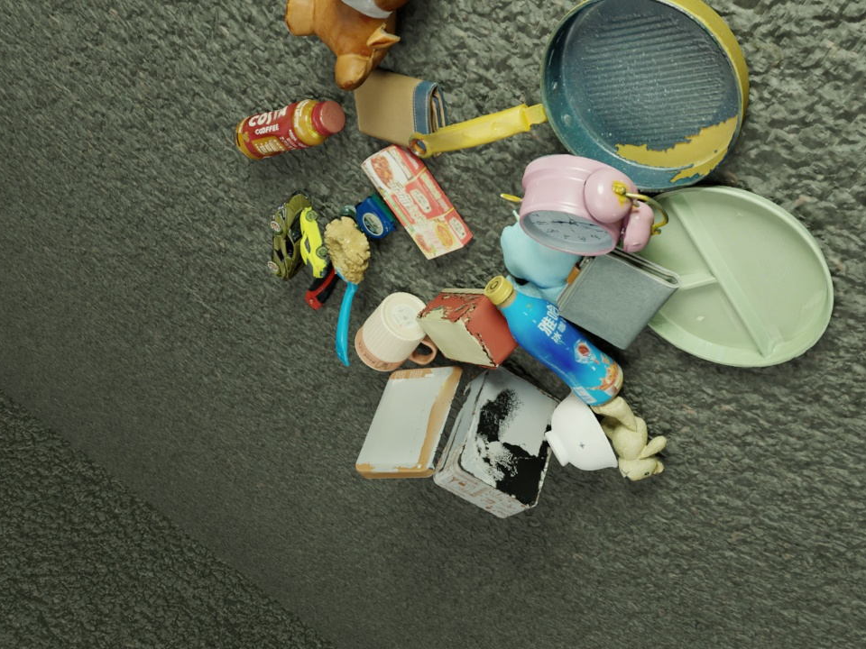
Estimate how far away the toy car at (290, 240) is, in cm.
121.2
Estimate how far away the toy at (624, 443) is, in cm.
109.3
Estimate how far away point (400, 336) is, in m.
1.179
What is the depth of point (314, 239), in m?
1.135
